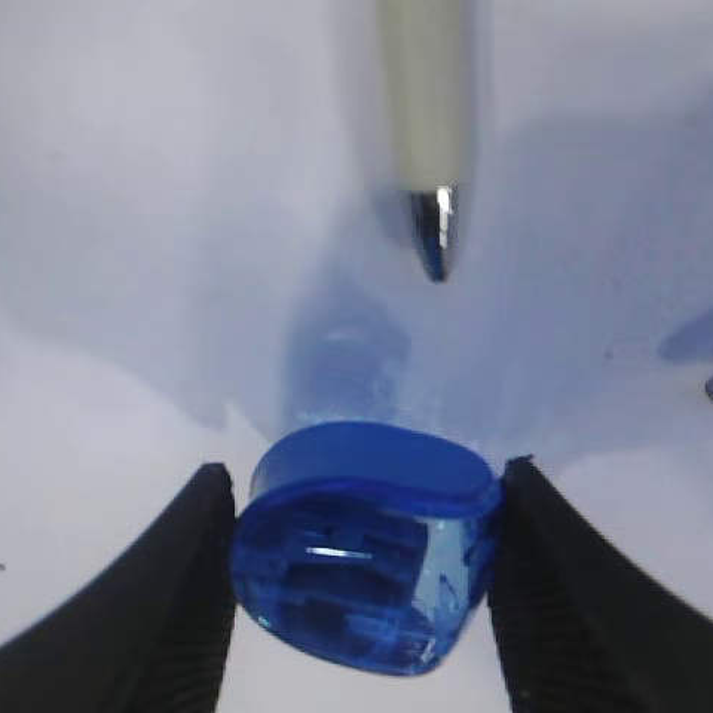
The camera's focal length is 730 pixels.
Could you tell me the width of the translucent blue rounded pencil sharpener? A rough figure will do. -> 38 mm
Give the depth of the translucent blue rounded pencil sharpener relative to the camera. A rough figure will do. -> 107 mm
